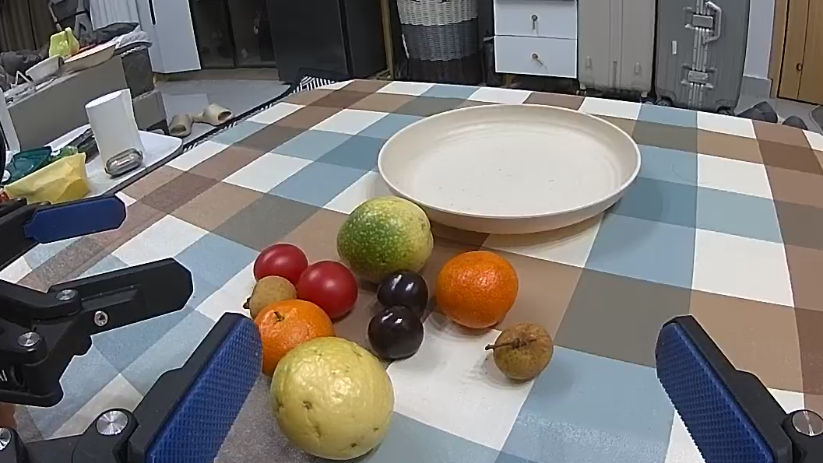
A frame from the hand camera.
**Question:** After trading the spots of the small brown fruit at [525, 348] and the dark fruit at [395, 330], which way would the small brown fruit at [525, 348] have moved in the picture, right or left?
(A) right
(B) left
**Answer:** B

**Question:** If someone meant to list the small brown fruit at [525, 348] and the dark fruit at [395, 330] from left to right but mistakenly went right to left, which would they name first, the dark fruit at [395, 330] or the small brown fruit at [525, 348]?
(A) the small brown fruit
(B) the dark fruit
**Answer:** A

